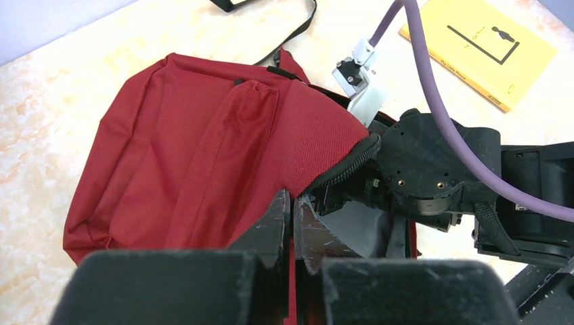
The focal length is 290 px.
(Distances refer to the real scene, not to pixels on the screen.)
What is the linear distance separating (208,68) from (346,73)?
0.22m

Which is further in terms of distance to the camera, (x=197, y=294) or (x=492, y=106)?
(x=492, y=106)

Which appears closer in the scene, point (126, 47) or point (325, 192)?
point (325, 192)

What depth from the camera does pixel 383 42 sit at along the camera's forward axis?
496 millimetres

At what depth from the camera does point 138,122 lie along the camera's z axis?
407 millimetres

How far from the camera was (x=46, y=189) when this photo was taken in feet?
1.36

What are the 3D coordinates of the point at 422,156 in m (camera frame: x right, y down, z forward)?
(0.079, -0.004, 0.178)

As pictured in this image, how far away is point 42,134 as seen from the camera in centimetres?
43.7

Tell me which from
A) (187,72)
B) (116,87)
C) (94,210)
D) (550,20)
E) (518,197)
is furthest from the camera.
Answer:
(550,20)

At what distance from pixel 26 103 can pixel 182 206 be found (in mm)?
339

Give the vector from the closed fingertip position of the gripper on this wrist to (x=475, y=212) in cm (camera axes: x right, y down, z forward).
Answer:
(12.5, 1.4, 4.8)

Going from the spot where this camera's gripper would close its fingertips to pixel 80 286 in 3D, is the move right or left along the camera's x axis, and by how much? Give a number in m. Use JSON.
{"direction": "left", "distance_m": 0.023}

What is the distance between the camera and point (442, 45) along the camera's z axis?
0.48 metres

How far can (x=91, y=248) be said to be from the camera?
0.35m

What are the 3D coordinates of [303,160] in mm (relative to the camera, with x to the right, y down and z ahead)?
(6, -1, 145)

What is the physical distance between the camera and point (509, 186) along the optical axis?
15.5 centimetres

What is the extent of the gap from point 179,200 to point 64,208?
0.655ft

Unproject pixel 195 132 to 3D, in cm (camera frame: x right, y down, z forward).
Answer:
(-12.8, -4.0, 39.0)

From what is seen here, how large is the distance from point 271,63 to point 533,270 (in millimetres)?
491

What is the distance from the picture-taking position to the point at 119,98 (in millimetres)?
406

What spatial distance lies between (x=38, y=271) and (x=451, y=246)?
561 millimetres

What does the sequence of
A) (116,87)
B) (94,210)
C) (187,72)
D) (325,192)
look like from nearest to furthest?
1. (325,192)
2. (94,210)
3. (187,72)
4. (116,87)

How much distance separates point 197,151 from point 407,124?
25.6 cm

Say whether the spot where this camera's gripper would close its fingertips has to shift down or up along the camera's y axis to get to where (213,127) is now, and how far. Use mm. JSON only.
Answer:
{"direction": "up", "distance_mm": 63}

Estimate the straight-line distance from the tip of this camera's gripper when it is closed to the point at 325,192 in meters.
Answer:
0.13

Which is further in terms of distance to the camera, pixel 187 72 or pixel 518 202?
pixel 187 72

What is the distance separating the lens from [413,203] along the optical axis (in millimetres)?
182
